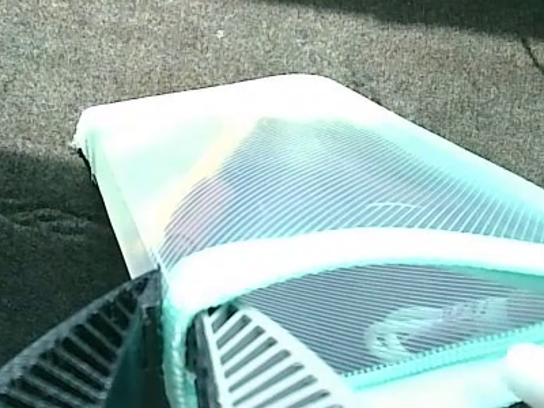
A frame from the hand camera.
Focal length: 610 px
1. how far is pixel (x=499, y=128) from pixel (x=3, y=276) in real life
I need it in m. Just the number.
0.228
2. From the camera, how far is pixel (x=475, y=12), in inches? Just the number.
11.3
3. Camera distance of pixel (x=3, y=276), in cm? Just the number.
25.7
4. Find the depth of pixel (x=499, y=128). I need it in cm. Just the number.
28.4
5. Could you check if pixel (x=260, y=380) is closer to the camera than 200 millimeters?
yes
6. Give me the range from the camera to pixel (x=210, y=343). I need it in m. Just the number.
0.113
